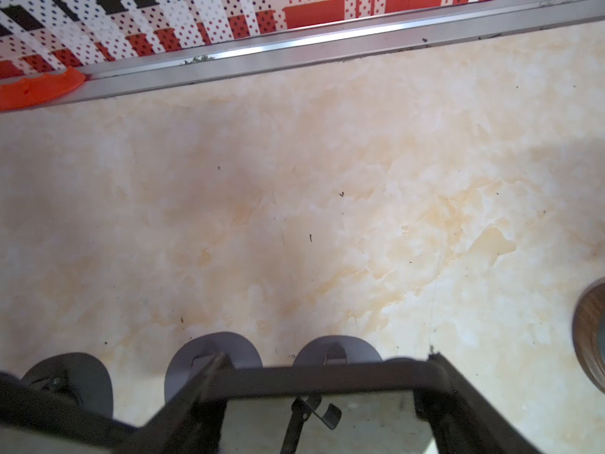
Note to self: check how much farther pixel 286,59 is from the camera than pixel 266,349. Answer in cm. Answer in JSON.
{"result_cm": 6.2}

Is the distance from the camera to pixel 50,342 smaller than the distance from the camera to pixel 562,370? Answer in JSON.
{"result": false}

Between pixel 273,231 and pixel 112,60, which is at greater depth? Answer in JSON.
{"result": "pixel 112,60"}

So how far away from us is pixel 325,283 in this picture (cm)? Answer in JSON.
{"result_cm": 22.6}

